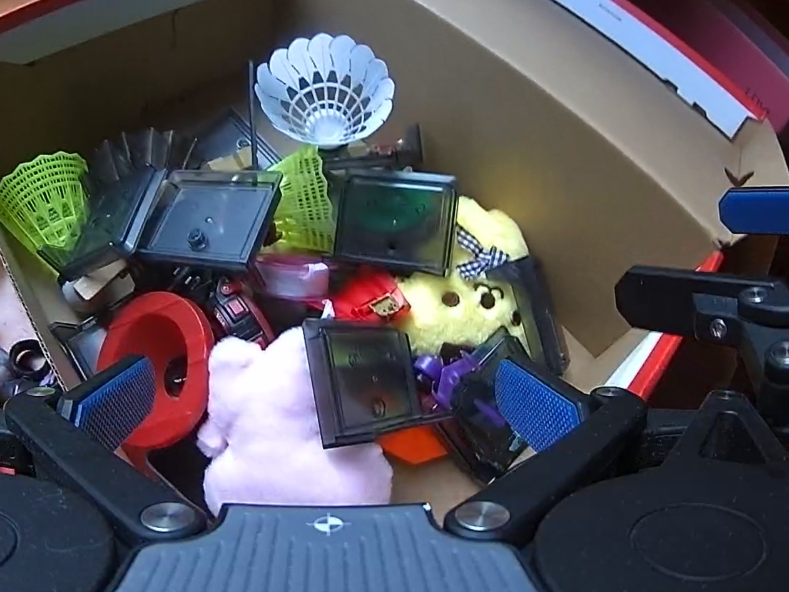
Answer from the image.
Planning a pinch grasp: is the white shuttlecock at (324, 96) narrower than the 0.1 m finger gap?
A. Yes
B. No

A. Yes

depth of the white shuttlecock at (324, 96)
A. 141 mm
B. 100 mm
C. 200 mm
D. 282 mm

D. 282 mm

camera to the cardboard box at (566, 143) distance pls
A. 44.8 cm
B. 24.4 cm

B. 24.4 cm

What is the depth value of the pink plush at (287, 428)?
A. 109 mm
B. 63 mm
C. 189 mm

C. 189 mm

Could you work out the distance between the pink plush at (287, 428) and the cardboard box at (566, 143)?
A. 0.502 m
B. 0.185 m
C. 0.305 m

B. 0.185 m

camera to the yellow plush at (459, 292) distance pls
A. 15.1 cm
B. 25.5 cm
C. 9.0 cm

B. 25.5 cm

